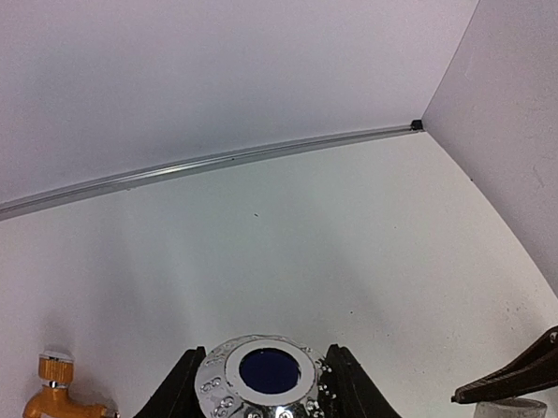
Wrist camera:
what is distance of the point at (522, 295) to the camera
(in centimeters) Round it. 43 cm
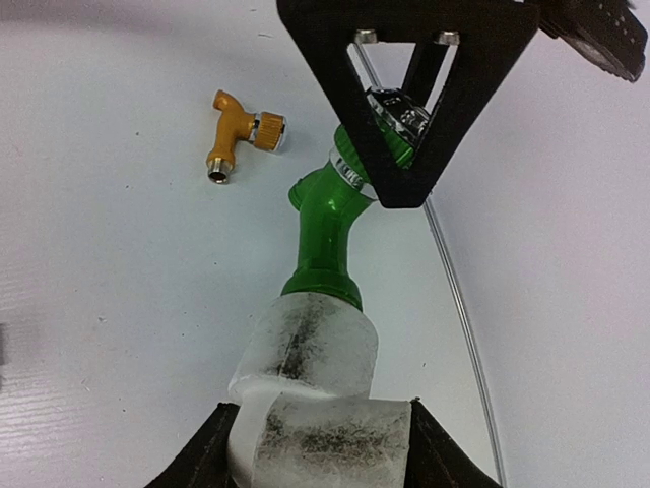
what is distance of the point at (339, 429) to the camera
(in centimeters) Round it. 6 cm
